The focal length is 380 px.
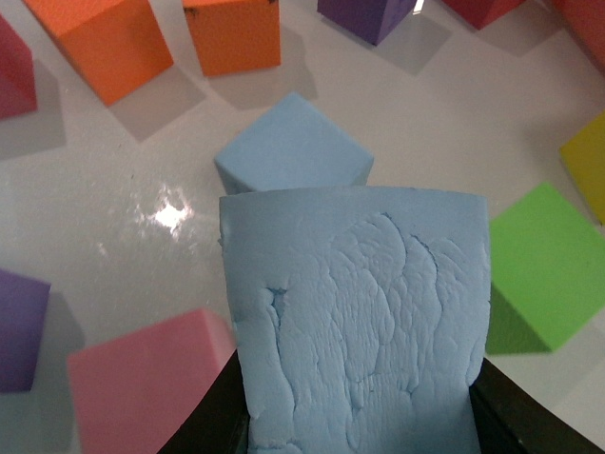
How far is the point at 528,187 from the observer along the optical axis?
10.24 inches

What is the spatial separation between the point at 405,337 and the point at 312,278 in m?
0.021

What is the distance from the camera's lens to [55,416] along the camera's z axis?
20.2 centimetres

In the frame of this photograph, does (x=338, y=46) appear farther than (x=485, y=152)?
Yes

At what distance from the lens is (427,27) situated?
0.315 metres

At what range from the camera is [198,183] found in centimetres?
25.8

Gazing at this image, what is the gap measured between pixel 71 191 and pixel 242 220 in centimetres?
23.2

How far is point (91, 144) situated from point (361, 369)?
268 mm

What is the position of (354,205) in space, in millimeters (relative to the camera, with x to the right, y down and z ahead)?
(10, -4, 73)

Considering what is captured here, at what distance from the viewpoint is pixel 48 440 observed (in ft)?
0.650

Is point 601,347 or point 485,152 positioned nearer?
point 601,347

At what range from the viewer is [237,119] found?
0.909 feet

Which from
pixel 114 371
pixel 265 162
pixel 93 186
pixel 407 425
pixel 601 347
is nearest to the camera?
pixel 407 425

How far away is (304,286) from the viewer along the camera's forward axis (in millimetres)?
71

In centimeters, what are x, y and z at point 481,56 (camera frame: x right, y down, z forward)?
(14.4, -13.6, 30.4)

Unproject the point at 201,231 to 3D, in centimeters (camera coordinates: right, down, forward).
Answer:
(-6.5, 0.3, 24.4)

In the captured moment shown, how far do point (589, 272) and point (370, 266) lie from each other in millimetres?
156

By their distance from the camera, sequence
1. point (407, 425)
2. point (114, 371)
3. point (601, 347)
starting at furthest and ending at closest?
point (601, 347) > point (114, 371) > point (407, 425)

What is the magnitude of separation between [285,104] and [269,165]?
3.9cm

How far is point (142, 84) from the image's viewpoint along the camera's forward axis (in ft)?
0.935

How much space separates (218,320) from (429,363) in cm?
11.7

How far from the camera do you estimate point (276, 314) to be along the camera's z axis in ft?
0.231

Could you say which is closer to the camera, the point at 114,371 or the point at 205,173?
the point at 114,371
